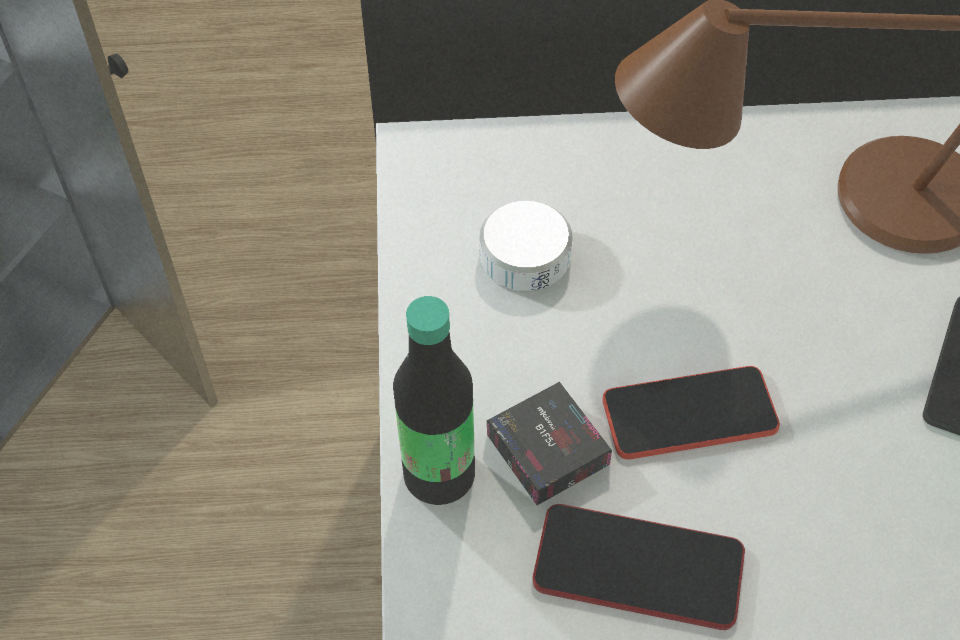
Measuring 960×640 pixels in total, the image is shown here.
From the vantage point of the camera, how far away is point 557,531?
3.505ft

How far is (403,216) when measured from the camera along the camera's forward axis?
4.157 feet

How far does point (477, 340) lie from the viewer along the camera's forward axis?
118.5cm

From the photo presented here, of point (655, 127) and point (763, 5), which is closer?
point (655, 127)

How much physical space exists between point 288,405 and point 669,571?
103.3cm

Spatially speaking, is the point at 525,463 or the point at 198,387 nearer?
the point at 525,463

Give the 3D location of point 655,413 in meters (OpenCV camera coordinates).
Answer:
(0.149, 0.080, 1.130)

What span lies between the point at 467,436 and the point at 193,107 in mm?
1470

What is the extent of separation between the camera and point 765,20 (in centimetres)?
104.1

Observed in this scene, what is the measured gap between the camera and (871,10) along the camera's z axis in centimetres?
139.4

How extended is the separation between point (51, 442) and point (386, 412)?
38.58 inches

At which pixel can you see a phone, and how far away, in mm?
[640,566], 1050 mm

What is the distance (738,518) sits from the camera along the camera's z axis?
3.551ft

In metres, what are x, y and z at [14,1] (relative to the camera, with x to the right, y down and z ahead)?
(-0.524, -0.359, 1.496)

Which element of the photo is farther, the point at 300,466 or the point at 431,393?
the point at 300,466

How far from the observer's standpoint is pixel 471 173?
1.30 m

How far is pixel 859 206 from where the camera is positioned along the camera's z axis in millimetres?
1245

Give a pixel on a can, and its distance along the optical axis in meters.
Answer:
(525, 245), 1.201 meters

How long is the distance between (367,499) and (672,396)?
84.0 centimetres
